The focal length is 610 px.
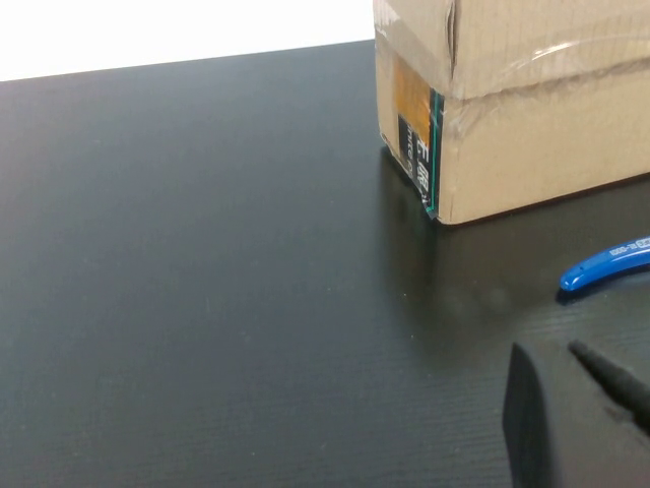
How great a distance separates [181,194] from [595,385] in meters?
0.327

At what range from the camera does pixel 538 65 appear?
11.32 inches

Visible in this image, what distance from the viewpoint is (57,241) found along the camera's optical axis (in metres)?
0.360

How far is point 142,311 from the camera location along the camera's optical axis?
0.310 m

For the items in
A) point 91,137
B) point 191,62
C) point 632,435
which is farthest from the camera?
point 191,62

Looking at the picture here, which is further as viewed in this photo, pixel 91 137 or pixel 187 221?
pixel 91 137

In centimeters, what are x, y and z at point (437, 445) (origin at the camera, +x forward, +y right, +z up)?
(24.3, 4.5, -7.4)

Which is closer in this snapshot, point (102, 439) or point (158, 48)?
point (102, 439)

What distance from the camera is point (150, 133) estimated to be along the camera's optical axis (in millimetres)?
448

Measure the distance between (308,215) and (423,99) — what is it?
0.092m

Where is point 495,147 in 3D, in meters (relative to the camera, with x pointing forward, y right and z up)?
(0.312, 0.088, 0.056)

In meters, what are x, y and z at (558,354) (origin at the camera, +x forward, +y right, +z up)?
(0.103, 0.039, -0.016)

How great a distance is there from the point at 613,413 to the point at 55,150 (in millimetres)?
432

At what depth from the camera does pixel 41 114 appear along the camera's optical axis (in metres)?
0.483

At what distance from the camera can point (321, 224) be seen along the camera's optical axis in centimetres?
35.4

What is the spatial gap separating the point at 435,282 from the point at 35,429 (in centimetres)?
19.5

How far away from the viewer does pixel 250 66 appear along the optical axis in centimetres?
52.3

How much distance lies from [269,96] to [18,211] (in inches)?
7.89

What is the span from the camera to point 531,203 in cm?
35.0

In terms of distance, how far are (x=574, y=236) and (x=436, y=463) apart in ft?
0.516

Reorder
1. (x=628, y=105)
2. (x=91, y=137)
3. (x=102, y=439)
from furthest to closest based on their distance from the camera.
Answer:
(x=91, y=137) → (x=628, y=105) → (x=102, y=439)

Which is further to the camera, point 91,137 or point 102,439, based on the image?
point 91,137

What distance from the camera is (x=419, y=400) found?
0.851ft
